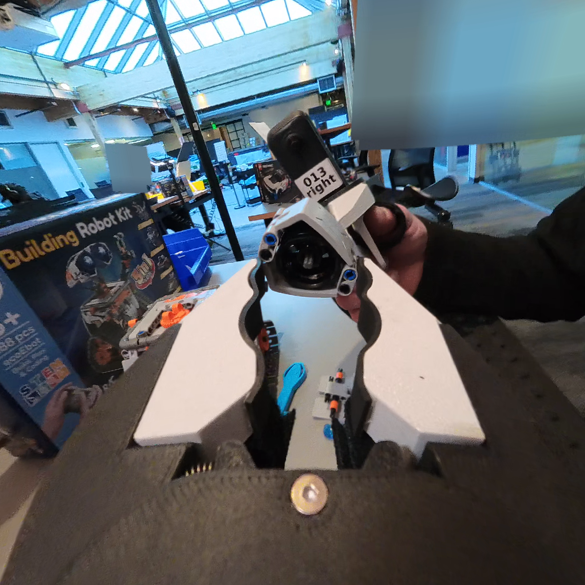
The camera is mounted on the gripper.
the surface at column 274, row 171 depth from viewpoint	186 cm
depth order the surface at column 74, row 332 vs the surface at column 519, row 152 - farther	the surface at column 519, row 152
depth separation the surface at column 15, row 366 to the surface at column 301, row 299	21 cm
the surface at column 181, row 2 depth	489 cm
Euclidean the surface at column 74, row 332–the surface at column 15, row 366	7 cm
viewer distance to the surface at column 300, row 293	15 cm
the surface at column 519, row 152–the surface at column 301, row 299 distance	432 cm
